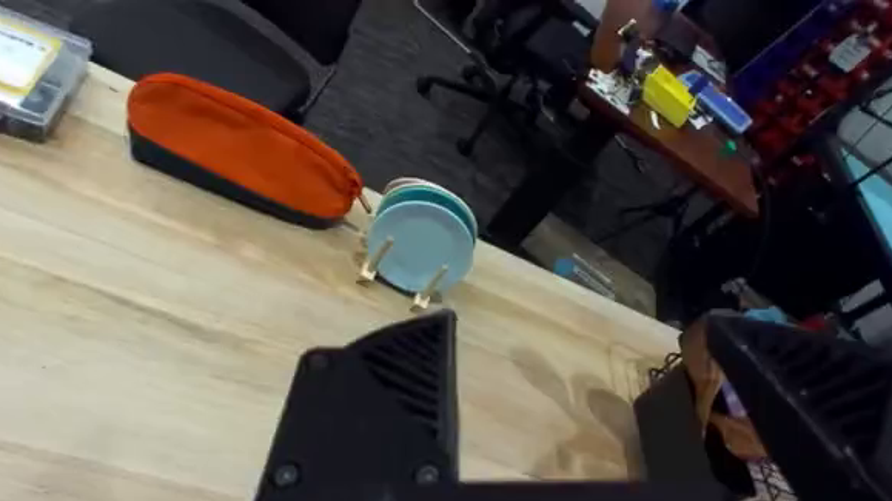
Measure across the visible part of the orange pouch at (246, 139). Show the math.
Real span ≈ 10.4 cm
Edge pixels: (223, 195), (260, 107)
Span in pixels = √((260 - 223)² + (195 - 107)²) = 95 px
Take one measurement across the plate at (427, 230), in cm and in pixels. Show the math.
Real span ≈ 11.4 cm
Edge pixels: (368, 246), (473, 246)
Span in pixels = 473 - 368 = 105 px
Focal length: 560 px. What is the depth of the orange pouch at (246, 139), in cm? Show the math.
Distance from the camera = focal length · real span / span in pixels = 560 · 10.4 / 95 = 61.3 cm
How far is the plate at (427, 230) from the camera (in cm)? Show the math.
Distance from the camera = focal length · real span / span in pixels = 560 · 11.4 / 105 = 60.8 cm
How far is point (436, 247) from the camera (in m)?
0.605
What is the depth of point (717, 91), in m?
2.025
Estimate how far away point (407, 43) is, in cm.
279.3
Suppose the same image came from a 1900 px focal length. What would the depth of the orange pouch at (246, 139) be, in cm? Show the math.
Distance from the camera = focal length · real span / span in pixels = 1900 · 10.4 / 95 = 208.0 cm
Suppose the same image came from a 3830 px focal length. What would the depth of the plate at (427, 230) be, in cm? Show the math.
Distance from the camera = focal length · real span / span in pixels = 3830 · 11.4 / 105 = 415.8 cm
